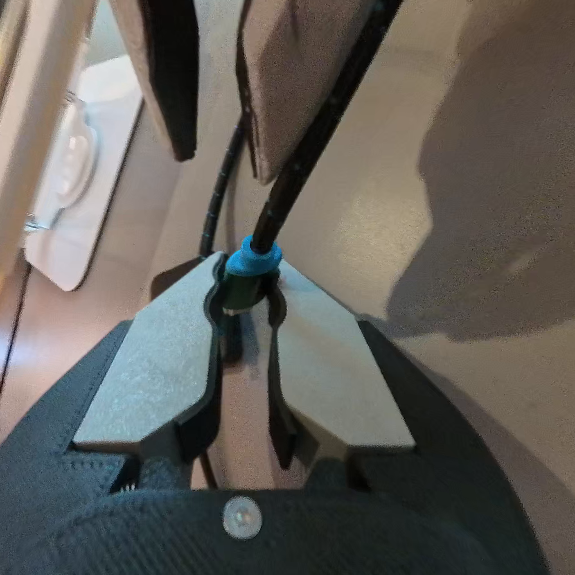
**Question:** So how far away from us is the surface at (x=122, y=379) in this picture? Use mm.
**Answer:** about 72 millimeters

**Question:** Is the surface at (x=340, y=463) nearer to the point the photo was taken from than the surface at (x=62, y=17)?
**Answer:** yes

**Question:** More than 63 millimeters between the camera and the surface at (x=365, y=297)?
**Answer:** yes

